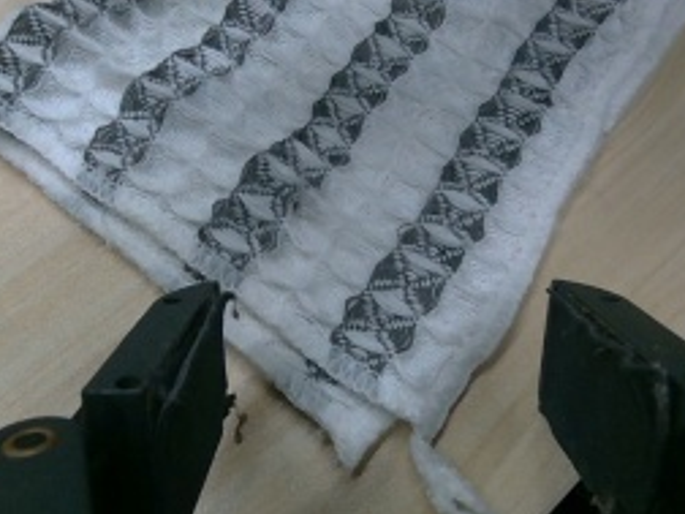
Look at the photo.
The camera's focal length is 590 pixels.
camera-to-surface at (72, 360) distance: 12 centimetres
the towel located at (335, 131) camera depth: 14 centimetres
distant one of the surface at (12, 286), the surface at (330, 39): The surface at (330, 39)
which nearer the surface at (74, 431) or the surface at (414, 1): The surface at (74, 431)
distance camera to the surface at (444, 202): 13 centimetres
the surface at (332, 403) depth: 11 centimetres
